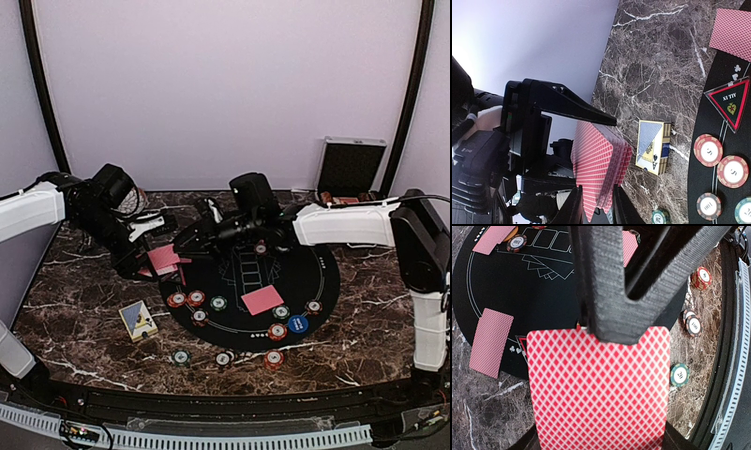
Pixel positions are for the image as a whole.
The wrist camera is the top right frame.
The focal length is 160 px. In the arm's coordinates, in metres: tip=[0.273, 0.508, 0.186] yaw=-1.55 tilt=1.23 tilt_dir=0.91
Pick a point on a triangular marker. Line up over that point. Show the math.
Triangular marker: pixel (730, 102)
Spot straight below the gripper: (597, 193)
Error right in the image ≈ 0.029 m
Error up in the image ≈ 0.072 m
Image right, in the arm's axes = (cos(yaw), sin(yaw)) = (cos(-1.55), sin(-1.55)) = (0.021, -1.000)
Image up, in the arm's axes = (-sin(yaw), cos(yaw)) = (1.000, 0.021)
Move = error right × image right + error up × image up = 0.029 × (0.021, -1.000) + 0.072 × (1.000, 0.021) = (0.073, -0.027) m
Goal = tip + move = (0.273, 0.508) + (0.073, -0.027) = (0.346, 0.481) m
Length of the move = √(0.073² + (-0.027)²) = 0.078 m
Lined up before moving (within 0.02 m)? 0.078 ≥ 0.02, so no
